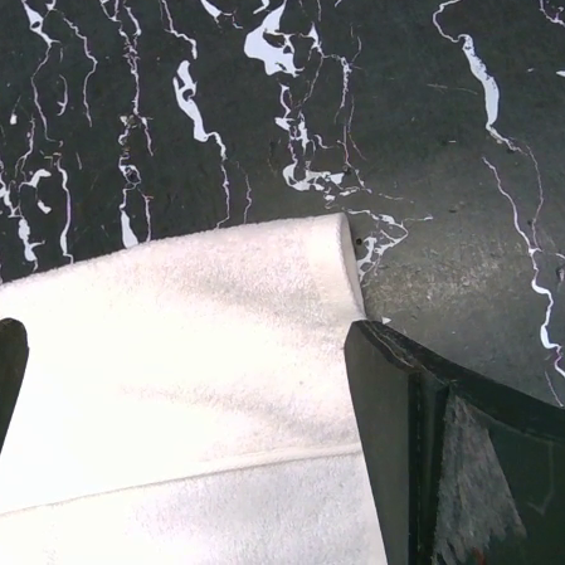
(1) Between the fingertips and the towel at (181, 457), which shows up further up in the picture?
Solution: the fingertips
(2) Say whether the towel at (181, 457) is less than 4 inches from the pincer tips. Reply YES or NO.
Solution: NO
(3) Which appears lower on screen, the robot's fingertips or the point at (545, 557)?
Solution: the point at (545, 557)
